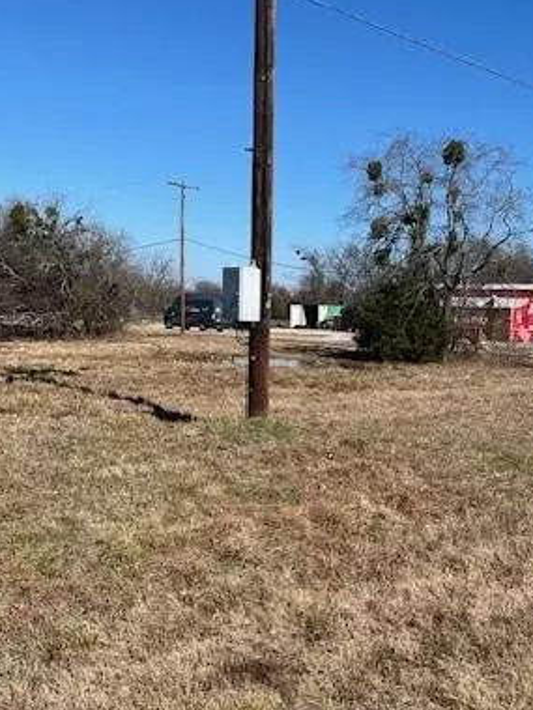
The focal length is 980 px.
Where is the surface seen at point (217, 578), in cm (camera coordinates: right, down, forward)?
(-29, 133, 580)

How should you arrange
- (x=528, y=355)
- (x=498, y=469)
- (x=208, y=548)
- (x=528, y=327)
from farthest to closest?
(x=528, y=327), (x=528, y=355), (x=498, y=469), (x=208, y=548)

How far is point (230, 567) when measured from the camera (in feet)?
19.9

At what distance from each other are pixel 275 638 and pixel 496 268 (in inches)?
1129

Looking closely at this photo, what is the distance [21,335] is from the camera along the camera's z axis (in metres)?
39.6

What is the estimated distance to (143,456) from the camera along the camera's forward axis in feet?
31.7

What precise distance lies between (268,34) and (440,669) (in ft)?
28.9

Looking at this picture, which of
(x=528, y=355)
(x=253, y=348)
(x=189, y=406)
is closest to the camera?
(x=253, y=348)

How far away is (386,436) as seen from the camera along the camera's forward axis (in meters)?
11.7

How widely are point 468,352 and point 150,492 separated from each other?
22.8 metres

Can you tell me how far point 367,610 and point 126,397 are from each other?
33.2ft

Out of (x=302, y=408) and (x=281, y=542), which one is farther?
(x=302, y=408)

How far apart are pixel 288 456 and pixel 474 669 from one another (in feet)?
18.8

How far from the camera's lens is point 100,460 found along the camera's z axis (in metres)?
9.38

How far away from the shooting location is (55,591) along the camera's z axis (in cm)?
549

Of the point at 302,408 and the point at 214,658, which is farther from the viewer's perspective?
the point at 302,408

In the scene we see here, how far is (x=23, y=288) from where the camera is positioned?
4077 centimetres

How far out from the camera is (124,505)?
24.5 feet

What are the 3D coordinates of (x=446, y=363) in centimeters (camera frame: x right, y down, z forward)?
(512, 24, 2769)

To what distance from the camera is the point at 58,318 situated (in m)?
40.4

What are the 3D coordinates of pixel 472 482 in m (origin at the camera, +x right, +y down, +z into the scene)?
(1.90, 1.18, 8.93)

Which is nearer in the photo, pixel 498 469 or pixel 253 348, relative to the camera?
pixel 498 469

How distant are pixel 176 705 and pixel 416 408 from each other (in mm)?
11986
